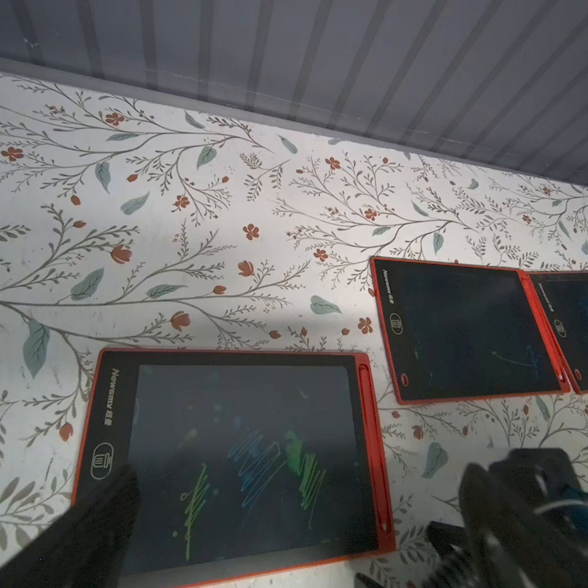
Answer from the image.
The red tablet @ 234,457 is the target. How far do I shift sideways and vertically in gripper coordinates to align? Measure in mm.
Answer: 45 millimetres to the left, then 120 millimetres down
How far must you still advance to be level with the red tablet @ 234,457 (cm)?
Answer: approximately 10.1 centimetres
